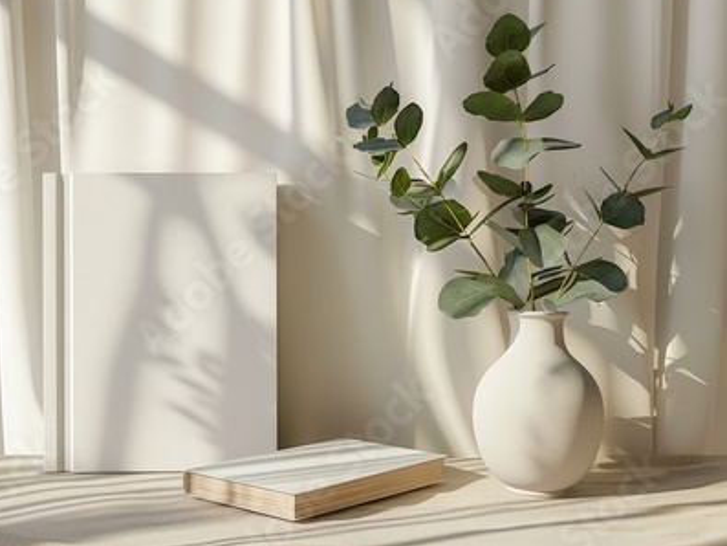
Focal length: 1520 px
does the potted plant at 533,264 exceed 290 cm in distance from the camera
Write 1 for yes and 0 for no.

0

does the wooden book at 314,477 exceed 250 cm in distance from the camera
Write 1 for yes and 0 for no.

0

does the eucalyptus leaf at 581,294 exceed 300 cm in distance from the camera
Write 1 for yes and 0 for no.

0

